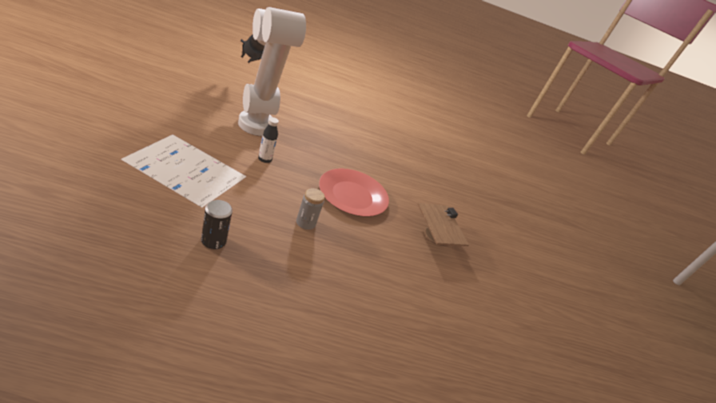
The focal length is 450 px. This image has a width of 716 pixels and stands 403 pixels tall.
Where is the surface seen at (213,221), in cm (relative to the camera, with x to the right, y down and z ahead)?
(-35.6, 4.8, 111.4)

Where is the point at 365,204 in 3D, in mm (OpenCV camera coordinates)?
(26, 9, 1527)

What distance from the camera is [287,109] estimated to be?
6.105 feet

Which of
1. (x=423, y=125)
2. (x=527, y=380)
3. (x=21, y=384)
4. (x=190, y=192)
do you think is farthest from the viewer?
(x=423, y=125)

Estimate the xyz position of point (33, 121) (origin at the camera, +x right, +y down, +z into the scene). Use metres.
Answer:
(-0.962, -0.236, 1.339)

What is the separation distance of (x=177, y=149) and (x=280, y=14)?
1.748 ft

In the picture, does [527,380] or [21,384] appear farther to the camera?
[527,380]

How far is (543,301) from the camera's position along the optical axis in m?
1.432

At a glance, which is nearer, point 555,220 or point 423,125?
point 555,220

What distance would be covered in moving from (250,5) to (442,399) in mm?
2450

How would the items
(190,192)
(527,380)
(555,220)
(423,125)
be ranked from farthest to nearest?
(423,125)
(555,220)
(190,192)
(527,380)

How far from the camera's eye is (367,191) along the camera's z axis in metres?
1.588

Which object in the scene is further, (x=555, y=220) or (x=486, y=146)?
(x=486, y=146)

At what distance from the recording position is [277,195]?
4.681 feet

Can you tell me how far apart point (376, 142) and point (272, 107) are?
0.482 m

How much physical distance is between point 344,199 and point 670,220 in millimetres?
1707

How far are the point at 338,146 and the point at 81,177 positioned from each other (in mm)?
874

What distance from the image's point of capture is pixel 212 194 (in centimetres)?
133.7

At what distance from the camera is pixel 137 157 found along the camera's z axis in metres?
1.358

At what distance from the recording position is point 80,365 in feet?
2.832

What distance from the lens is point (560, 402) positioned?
1.149 metres

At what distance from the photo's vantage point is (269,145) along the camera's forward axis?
149.2 cm

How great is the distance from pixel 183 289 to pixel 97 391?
0.277 meters
